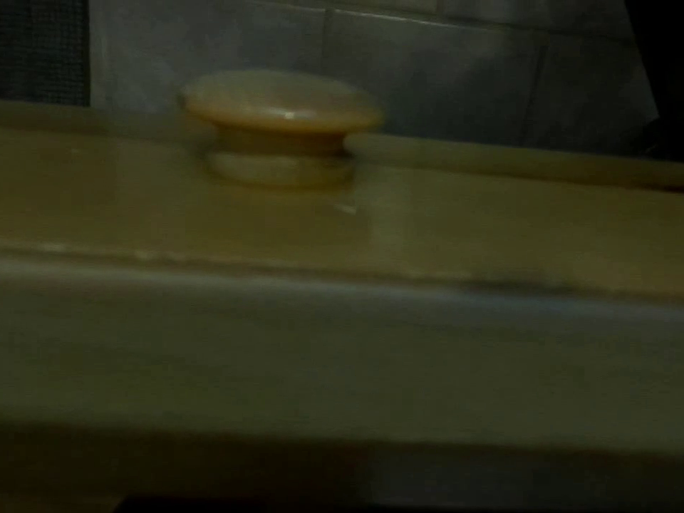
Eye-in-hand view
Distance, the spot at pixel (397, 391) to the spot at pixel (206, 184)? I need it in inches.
2.4
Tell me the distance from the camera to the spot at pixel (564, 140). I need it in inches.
30.3
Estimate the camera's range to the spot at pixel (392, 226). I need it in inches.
3.9
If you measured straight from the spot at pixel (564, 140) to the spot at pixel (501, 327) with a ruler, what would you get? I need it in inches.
30.7
